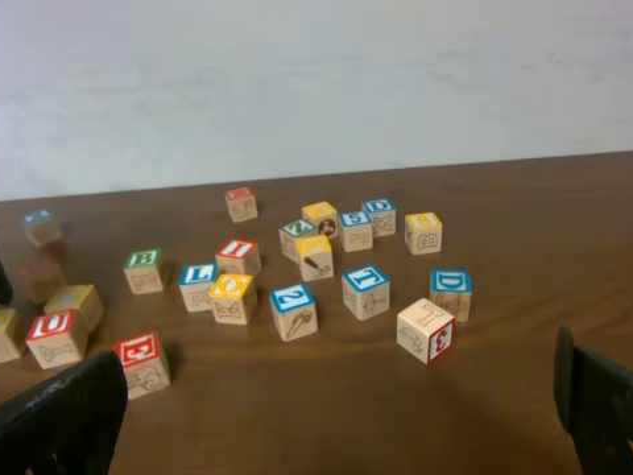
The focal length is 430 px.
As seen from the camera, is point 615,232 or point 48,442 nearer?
point 48,442

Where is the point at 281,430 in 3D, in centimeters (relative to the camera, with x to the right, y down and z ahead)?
(-2.2, 12.3, 27.3)

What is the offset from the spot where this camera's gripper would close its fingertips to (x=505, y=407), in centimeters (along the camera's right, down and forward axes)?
(11.8, 7.5, 17.5)

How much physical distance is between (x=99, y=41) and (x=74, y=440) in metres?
0.57

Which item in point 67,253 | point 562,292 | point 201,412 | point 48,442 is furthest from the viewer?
point 67,253

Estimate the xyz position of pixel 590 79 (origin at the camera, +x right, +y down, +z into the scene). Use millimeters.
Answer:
(373, -214, 558)

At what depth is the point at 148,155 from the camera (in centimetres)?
60.5

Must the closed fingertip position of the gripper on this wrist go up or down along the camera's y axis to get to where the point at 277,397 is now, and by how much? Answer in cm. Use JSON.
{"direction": "down", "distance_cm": 7.5}

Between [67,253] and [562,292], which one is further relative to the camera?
[67,253]

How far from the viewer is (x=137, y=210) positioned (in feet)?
1.87

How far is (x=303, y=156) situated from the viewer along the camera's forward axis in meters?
0.61

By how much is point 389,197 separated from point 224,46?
27.8 cm

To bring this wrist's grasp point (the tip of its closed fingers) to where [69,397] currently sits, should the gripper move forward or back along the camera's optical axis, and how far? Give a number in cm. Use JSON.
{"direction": "back", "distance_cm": 1.8}

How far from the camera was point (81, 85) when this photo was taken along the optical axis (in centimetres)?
55.6

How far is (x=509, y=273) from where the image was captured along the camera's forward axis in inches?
15.22

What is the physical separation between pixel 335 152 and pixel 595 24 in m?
0.37

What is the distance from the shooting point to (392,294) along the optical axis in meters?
0.38

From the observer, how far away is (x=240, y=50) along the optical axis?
537 mm

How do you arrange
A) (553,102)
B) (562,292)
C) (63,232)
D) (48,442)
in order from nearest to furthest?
1. (48,442)
2. (562,292)
3. (63,232)
4. (553,102)

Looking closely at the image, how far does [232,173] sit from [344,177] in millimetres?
161

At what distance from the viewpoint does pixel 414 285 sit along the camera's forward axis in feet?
1.26

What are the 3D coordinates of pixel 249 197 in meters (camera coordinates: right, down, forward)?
(-0.078, -0.047, 0.510)

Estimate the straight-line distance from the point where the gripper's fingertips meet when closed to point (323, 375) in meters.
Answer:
0.22

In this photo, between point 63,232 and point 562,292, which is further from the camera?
point 63,232

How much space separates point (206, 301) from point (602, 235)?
39.7 cm

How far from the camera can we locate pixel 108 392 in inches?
3.46

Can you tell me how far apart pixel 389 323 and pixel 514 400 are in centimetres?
10.8
